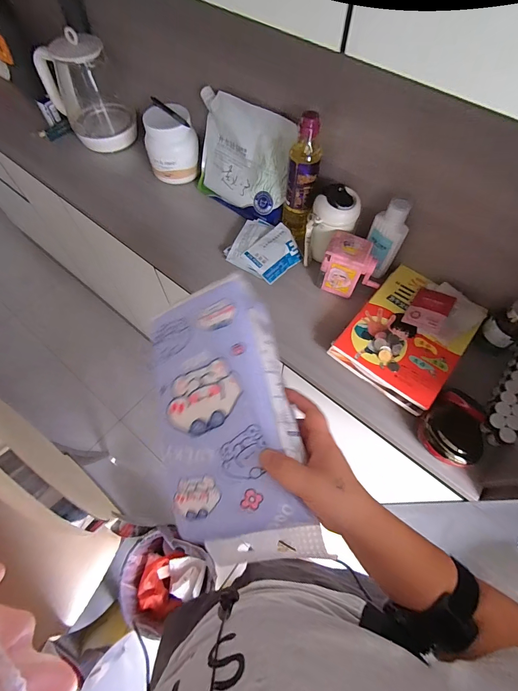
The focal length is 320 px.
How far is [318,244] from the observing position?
2.009 ft

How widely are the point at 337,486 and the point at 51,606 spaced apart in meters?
0.819

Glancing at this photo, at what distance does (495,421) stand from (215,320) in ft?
1.423

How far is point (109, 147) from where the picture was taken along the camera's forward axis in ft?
2.466

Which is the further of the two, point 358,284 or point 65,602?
point 65,602

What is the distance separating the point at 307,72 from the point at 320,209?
7.92 inches

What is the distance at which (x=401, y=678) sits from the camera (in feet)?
0.585

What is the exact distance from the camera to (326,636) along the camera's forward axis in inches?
8.06

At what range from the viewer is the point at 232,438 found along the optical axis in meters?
0.319

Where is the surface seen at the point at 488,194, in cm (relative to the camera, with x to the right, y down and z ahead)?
(35.1, -23.1, 49.5)

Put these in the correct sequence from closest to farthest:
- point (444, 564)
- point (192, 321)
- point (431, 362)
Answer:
1. point (444, 564)
2. point (192, 321)
3. point (431, 362)

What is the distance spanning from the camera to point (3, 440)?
0.485 meters

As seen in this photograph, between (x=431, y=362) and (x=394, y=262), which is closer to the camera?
(x=431, y=362)

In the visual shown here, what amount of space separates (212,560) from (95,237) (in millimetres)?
1250

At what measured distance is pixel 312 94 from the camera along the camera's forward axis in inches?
20.44

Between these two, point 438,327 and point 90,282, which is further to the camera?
point 90,282

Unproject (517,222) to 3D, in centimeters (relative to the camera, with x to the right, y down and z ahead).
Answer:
(38.5, -18.4, 48.2)

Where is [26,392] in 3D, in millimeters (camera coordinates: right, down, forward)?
(-1100, 222, 1531)

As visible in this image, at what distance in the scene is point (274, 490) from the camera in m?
0.302

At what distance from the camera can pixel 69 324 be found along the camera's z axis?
1587 millimetres

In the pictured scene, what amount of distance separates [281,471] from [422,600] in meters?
0.152

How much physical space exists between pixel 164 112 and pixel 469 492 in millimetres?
852

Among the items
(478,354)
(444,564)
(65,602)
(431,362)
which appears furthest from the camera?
(65,602)
